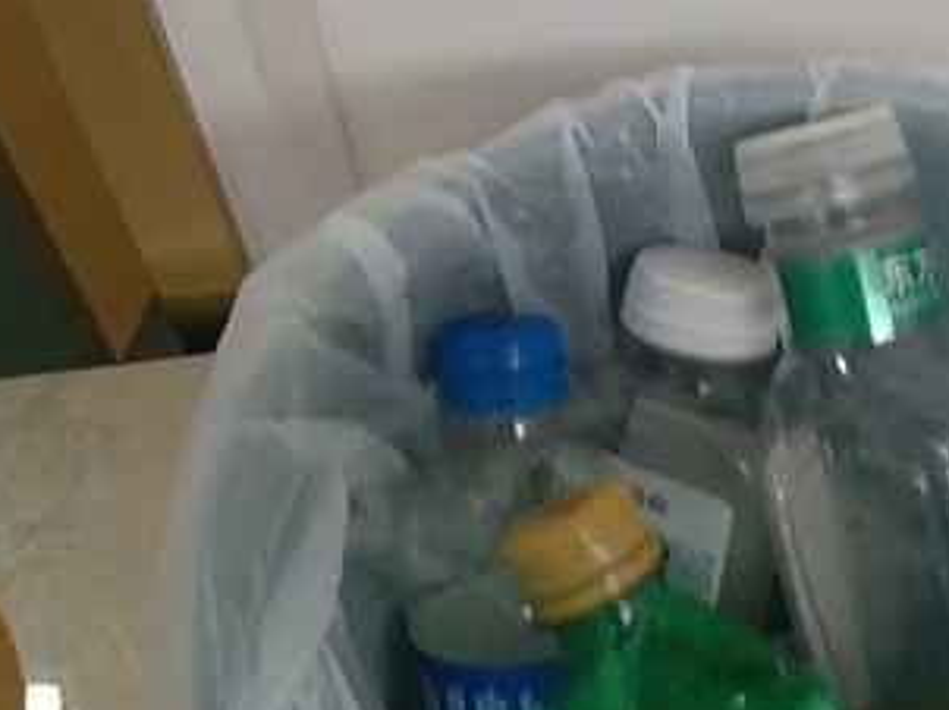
To pick up the yellow cap near x=586, y=551, how wide is it across (cm)? 2.8 cm
Need depth of the pale bag liner near x=290, y=387 from the camera. Answer in cm. 24.3 cm
